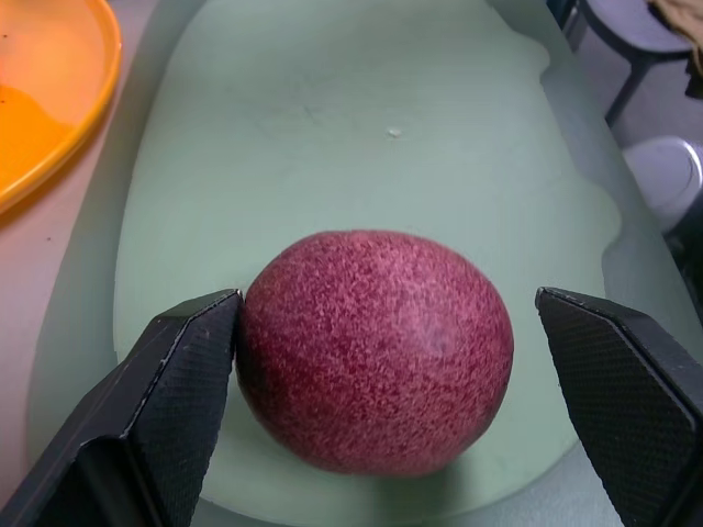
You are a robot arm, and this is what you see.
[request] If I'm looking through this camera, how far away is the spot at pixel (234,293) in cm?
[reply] 9.7
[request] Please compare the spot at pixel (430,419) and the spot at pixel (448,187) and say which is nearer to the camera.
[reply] spot at pixel (430,419)
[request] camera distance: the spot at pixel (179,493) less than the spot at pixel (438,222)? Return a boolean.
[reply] True
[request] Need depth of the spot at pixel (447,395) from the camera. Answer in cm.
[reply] 8.0
